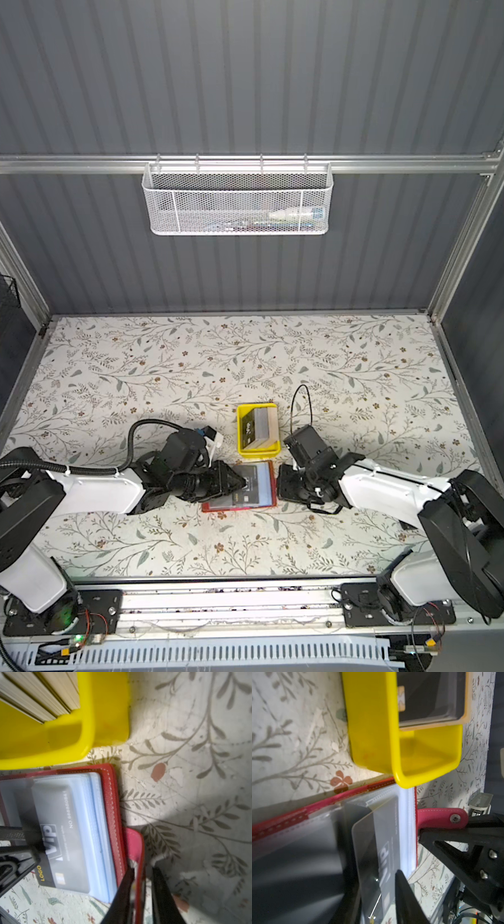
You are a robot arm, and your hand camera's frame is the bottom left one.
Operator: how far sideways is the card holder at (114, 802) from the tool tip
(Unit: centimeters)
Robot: 1.7 centimeters left
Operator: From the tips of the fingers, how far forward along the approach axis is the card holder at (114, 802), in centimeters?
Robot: 1.8 centimeters
